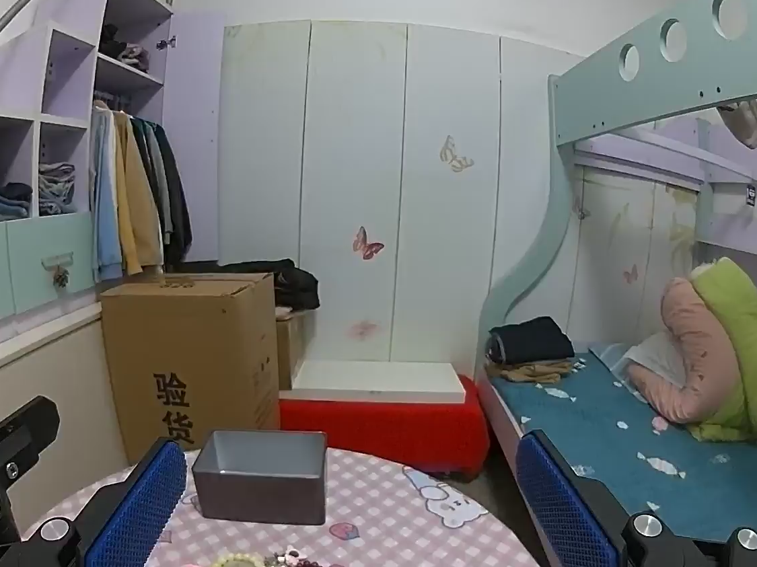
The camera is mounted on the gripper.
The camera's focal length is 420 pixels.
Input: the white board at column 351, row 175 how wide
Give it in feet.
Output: Close to 1.3 feet.
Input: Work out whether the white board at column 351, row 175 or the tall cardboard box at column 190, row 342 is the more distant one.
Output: My answer is the white board.
